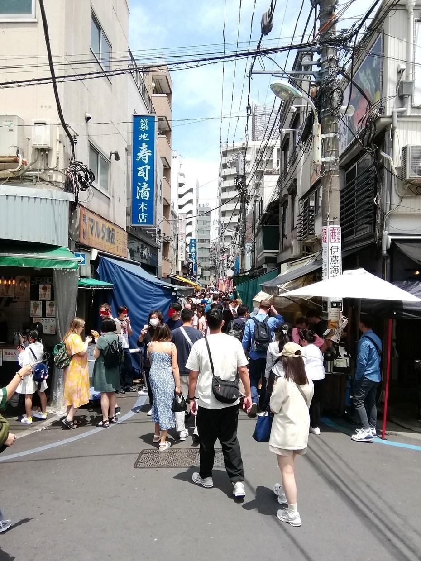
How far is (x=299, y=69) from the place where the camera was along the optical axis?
520 inches

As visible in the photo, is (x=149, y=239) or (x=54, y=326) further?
(x=149, y=239)

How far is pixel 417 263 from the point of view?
7938mm

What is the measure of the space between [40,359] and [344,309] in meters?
7.33

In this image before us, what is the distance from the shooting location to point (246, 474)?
4.68m

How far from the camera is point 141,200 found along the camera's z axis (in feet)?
47.8

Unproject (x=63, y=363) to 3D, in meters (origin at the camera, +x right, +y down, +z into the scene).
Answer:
(-2.31, 1.31, 6.32)

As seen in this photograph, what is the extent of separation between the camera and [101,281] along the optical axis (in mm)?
9828

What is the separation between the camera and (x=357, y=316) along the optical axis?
962 centimetres

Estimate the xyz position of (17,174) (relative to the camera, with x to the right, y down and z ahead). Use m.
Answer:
(-3.83, -2.11, 8.02)

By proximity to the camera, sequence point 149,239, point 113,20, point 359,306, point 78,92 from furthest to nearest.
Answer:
point 149,239
point 113,20
point 78,92
point 359,306

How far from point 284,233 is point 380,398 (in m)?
14.6

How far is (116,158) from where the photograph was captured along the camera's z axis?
12.7 meters

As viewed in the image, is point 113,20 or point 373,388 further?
point 113,20

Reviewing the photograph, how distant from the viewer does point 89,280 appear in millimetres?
9055

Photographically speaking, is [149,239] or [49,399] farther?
[149,239]

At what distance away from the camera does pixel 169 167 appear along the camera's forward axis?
28.8 metres

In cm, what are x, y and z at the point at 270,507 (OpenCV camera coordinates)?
(58, 223, 394)

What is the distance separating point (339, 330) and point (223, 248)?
2482 inches

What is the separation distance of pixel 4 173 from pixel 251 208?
3871cm

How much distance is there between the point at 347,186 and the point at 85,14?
7.85 m

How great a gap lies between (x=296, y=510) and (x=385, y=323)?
515 centimetres

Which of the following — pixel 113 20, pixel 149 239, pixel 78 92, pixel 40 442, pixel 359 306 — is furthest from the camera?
pixel 149 239
